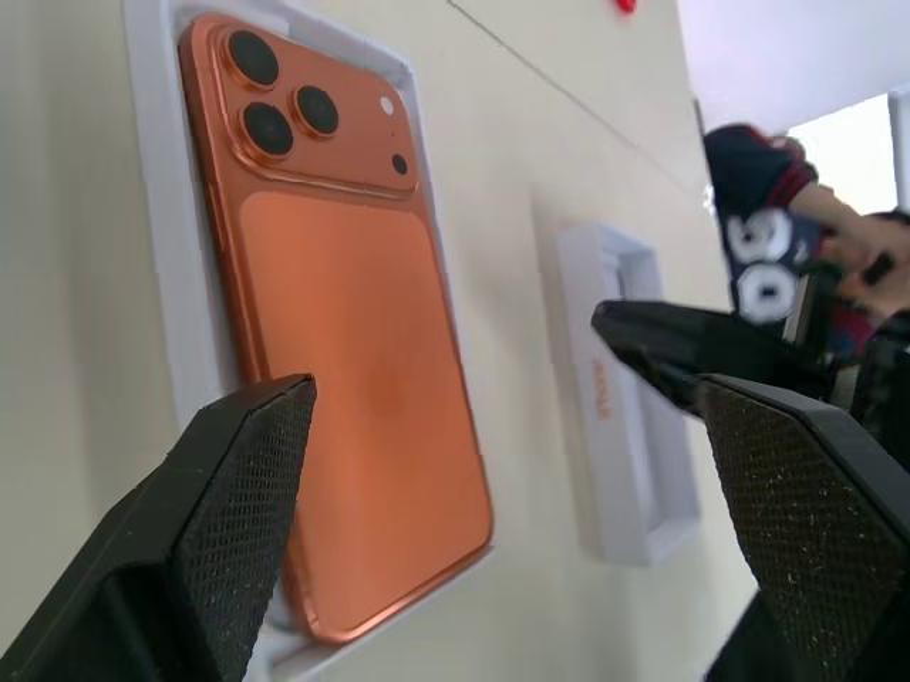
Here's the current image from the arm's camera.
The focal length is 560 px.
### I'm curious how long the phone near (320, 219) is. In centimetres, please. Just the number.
16.0

